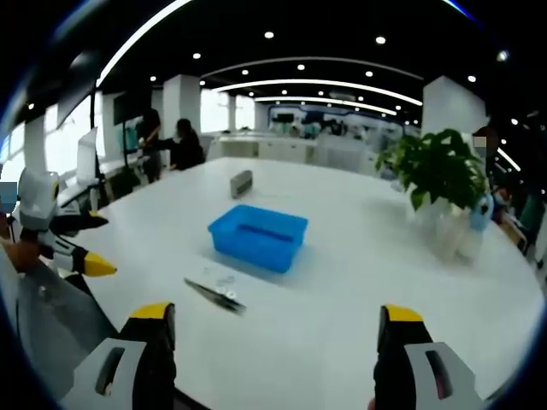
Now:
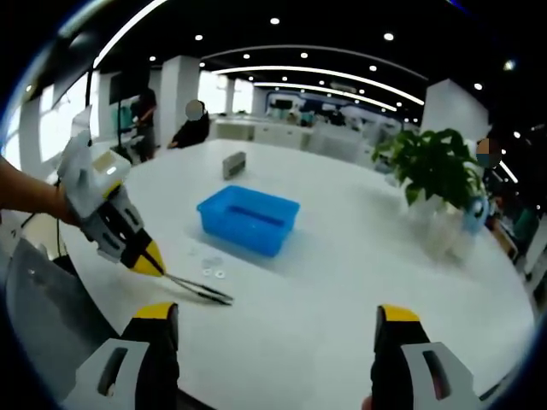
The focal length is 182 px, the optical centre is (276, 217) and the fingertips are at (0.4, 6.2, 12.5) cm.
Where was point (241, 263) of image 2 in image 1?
[253, 280]
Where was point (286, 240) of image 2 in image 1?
[296, 255]
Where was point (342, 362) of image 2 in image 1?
[349, 367]
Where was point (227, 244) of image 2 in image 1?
[239, 262]
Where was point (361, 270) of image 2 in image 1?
[370, 279]
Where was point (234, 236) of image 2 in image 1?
[245, 254]
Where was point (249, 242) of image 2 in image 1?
[260, 259]
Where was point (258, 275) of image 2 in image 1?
[269, 290]
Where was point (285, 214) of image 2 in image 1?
[294, 230]
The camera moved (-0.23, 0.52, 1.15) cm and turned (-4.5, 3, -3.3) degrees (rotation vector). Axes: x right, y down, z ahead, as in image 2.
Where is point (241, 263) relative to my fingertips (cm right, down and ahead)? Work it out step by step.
Match in image 1: (253, 280)
Lens distortion: small
Corrected for the turn = (253, 280) rotated by (4.5, -3, 3.3) degrees = (241, 263)
Disparity in x = 241 - 241 = 0 px, too small to triangulate
Estimated depth ≈ 28.7 cm
Right of the camera ≈ -5.7 cm
Down from the camera ≈ 7.6 cm
From the fingertips = (right, down, depth) - fingertips = (-5.7, 7.6, 28.7) - (0.4, 6.2, 12.5) = (-6.1, 1.4, 16.2) cm
Is that point where the fingertips would close? no
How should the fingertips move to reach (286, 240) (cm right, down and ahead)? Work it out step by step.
Match in image 1: (296, 255)
Lens distortion: small
Corrected for the turn = (296, 255) rotated by (4.5, -3, 3.3) degrees = (284, 241)
Disparity in x = 284 - 286 = -2 px, too small to triangulate
Estimated depth ≈ 35.1 cm
Right of the camera ≈ 2.0 cm
Down from the camera ≈ 4.6 cm
From the fingertips = (right, down, depth) - fingertips = (2.0, 4.6, 35.1) - (0.4, 6.2, 12.5) = (1.6, -1.6, 22.6) cm
Is that point where the fingertips would close? no
